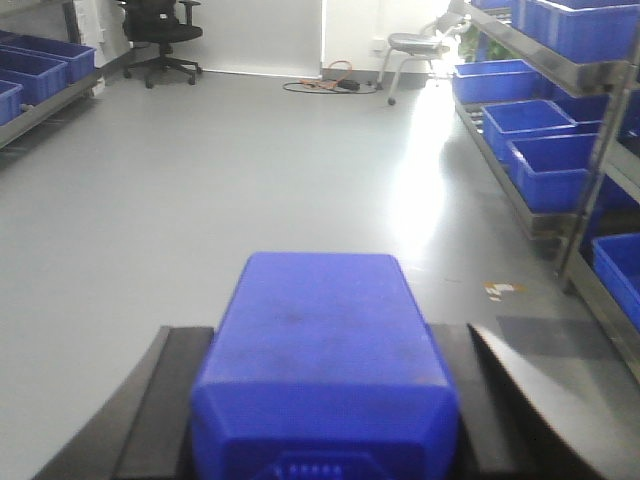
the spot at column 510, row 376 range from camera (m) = 0.09
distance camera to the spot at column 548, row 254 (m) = 1.99
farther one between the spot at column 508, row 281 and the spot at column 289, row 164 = spot at column 289, row 164
